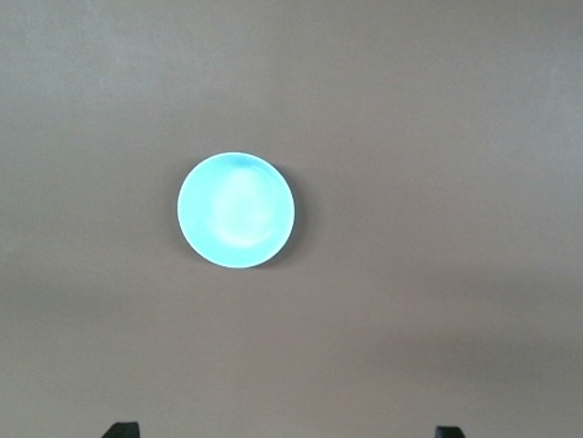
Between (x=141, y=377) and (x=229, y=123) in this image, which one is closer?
(x=229, y=123)

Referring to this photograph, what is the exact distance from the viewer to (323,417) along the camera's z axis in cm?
59.5

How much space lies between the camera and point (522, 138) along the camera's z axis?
53.4 cm

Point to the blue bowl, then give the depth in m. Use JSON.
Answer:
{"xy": [234, 209], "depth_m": 0.561}

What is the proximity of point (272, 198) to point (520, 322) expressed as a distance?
323mm

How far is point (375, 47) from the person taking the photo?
20.84 inches

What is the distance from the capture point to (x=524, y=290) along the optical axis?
21.96 inches

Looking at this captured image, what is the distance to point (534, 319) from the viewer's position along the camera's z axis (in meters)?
0.562

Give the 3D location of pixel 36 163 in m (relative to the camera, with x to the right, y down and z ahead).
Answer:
(-0.277, -0.060, 0.568)

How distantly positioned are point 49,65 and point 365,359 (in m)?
0.473

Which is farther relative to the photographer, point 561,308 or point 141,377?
point 141,377

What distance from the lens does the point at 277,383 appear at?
592mm

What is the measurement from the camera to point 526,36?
1.702 feet

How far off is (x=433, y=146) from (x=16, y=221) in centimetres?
47.0

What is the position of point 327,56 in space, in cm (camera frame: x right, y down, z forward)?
(3.9, -16.9, 53.4)

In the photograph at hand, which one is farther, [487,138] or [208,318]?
[208,318]

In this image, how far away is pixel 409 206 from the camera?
55.2cm

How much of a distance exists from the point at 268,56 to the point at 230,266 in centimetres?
22.5
